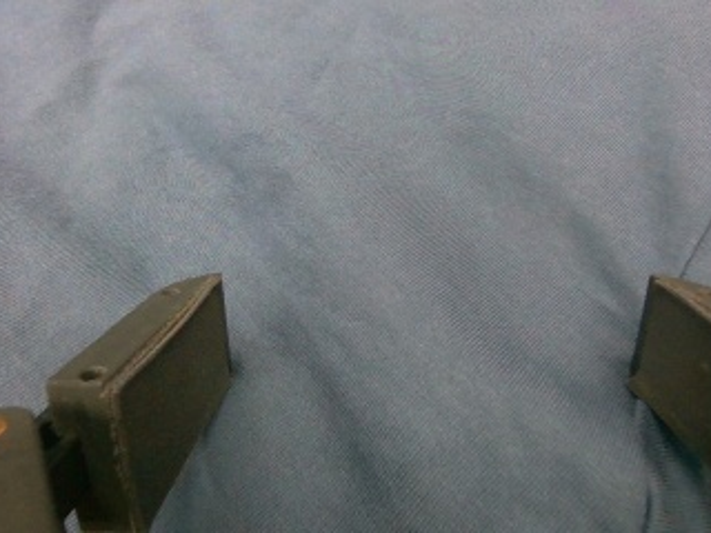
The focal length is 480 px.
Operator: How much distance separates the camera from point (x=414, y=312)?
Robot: 11.2 cm, roughly.
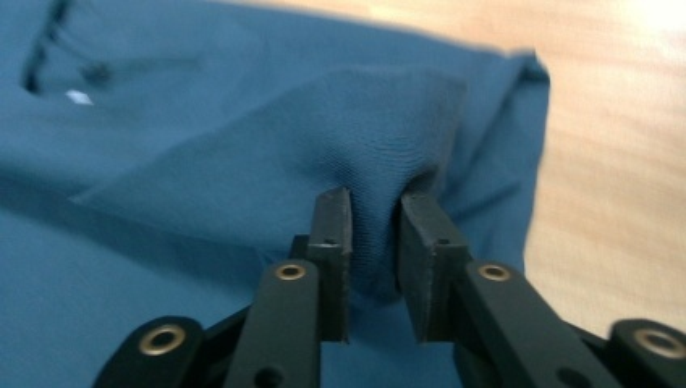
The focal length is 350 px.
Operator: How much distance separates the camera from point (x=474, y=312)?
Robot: 6.3 cm, roughly.
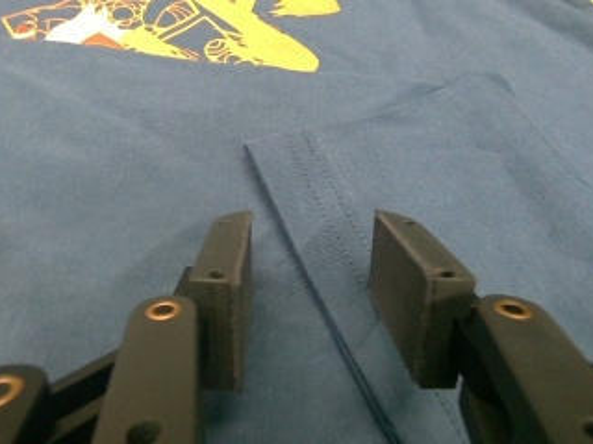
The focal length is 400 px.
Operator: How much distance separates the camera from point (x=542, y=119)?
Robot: 16.4 cm, roughly.
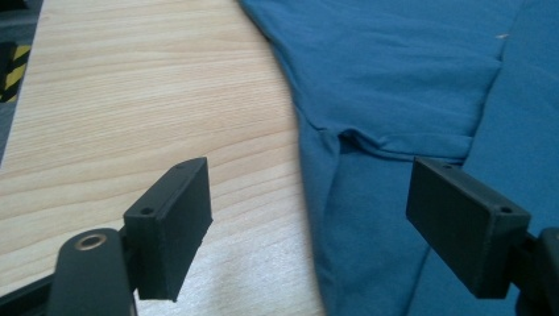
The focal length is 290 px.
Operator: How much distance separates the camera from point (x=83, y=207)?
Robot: 14.6 cm, roughly.
